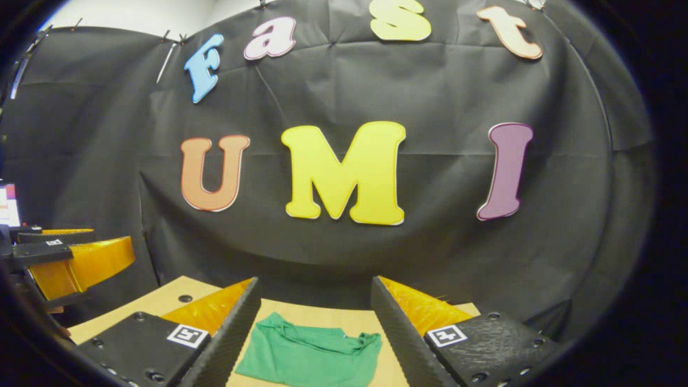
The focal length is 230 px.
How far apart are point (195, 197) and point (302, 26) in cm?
80.1

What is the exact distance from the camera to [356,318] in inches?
24.16

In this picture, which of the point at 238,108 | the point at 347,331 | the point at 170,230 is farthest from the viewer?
the point at 170,230

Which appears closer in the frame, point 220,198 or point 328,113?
point 328,113

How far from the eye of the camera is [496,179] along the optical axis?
0.512 metres

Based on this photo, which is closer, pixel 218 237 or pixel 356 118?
pixel 356 118

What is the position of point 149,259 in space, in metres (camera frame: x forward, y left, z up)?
(0.700, 0.869, -0.363)

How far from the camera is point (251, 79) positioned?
631mm

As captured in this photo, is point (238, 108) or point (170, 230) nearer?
point (238, 108)

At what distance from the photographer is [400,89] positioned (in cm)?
53.9

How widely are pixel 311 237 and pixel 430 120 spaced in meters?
0.505

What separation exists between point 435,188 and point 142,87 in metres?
1.253

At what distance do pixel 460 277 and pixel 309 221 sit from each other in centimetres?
52.9

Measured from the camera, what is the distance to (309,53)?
22.54 inches

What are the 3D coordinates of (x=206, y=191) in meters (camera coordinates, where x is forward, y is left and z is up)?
(0.695, 0.487, 0.004)

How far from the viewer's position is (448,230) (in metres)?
0.583

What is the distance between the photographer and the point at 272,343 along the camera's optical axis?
451 mm

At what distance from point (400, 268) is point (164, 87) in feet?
4.200

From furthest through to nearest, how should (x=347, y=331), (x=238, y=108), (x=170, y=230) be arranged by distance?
(x=170, y=230), (x=238, y=108), (x=347, y=331)

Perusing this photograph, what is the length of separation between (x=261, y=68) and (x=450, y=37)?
636 mm

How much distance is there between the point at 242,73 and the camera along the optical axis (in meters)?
0.633

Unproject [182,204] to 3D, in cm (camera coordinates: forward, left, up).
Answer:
(70.7, 61.5, -5.7)

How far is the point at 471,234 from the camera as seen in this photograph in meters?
0.574
